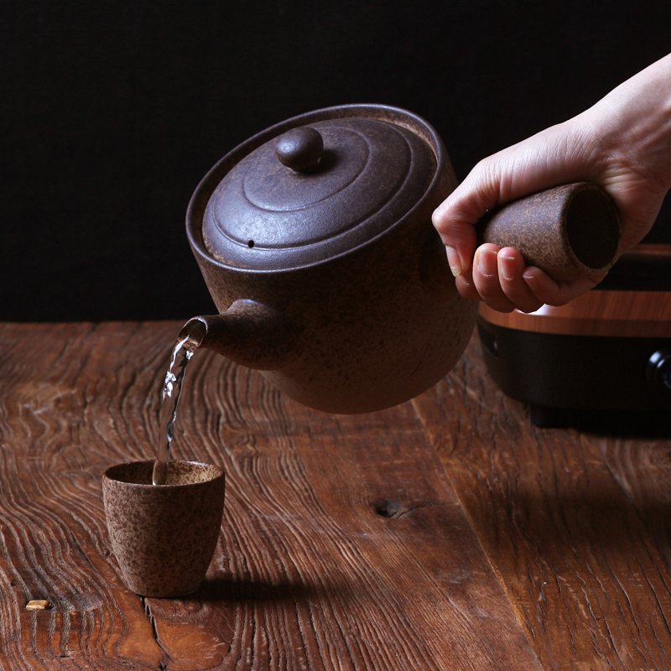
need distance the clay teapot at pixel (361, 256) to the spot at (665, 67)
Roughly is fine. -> 163 mm.
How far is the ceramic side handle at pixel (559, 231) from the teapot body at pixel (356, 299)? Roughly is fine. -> 100 mm.
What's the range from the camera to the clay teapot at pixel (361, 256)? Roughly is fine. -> 568 mm.
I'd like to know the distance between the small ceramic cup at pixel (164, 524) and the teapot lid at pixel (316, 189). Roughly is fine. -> 169 mm.
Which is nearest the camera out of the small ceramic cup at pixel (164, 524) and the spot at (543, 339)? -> The small ceramic cup at pixel (164, 524).
